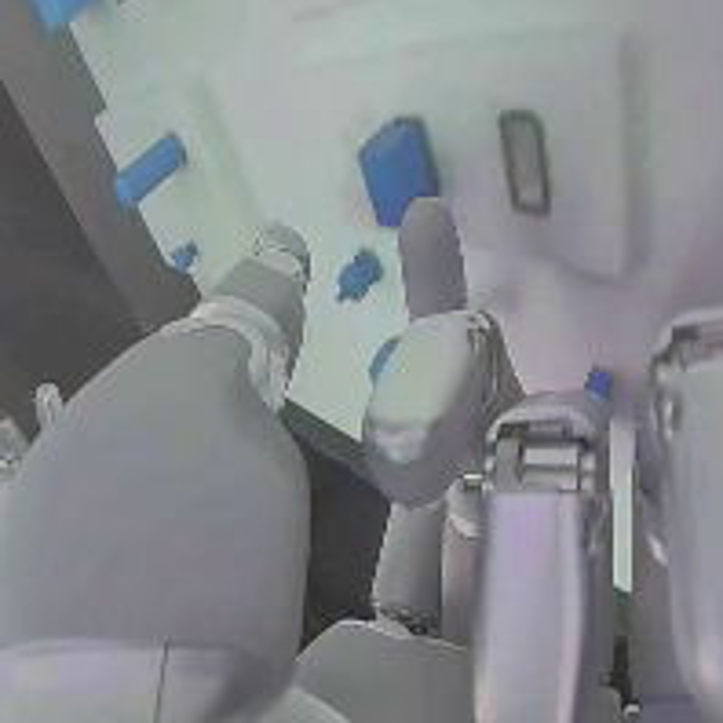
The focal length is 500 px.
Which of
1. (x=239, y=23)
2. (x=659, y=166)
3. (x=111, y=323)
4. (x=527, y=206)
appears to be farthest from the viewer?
(x=111, y=323)

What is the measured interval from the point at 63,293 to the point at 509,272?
1216 mm

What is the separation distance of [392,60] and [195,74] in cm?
12.4

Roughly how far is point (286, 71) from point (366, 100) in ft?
0.138

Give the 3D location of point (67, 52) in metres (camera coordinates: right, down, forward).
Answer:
(-0.226, -0.190, 0.311)

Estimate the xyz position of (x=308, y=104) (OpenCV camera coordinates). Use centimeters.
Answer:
(-1.9, -7.5, 16.8)

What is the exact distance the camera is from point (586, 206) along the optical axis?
11.3cm

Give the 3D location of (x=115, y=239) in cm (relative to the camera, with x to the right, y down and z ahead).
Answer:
(-29.5, -11.7, 54.0)

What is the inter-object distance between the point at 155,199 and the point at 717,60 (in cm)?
30.7

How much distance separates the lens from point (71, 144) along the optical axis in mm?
446

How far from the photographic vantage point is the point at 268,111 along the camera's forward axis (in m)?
0.188

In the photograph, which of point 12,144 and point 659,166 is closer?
point 659,166

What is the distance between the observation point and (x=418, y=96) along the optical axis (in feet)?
0.424

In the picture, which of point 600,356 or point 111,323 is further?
point 111,323

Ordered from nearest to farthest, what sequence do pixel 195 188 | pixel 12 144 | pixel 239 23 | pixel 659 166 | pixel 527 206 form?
pixel 659 166 → pixel 527 206 → pixel 239 23 → pixel 195 188 → pixel 12 144

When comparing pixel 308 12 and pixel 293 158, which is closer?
pixel 308 12

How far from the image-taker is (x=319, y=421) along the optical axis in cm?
39.4

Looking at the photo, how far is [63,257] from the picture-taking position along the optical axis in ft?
3.406

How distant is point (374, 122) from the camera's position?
14.8cm

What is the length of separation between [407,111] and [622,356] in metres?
0.089

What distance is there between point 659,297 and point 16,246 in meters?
1.207

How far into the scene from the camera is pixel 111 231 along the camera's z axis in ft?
1.743

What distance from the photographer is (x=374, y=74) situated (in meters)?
0.136
